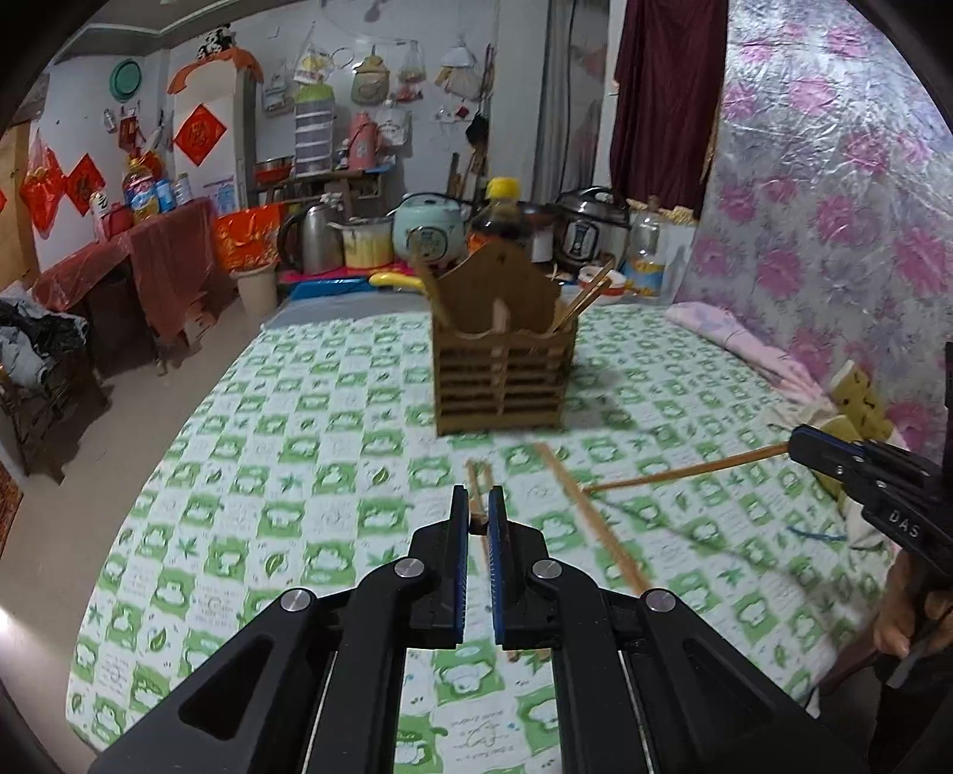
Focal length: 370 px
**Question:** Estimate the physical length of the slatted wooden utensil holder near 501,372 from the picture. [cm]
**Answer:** 20.1

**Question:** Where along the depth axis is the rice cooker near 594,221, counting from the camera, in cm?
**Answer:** 95.8

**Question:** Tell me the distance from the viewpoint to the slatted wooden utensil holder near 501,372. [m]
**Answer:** 0.369

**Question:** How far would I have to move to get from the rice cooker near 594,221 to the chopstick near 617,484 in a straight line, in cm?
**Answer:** 90.4

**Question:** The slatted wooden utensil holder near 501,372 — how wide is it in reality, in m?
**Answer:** 0.143

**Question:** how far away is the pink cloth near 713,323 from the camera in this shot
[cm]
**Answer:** 66.9

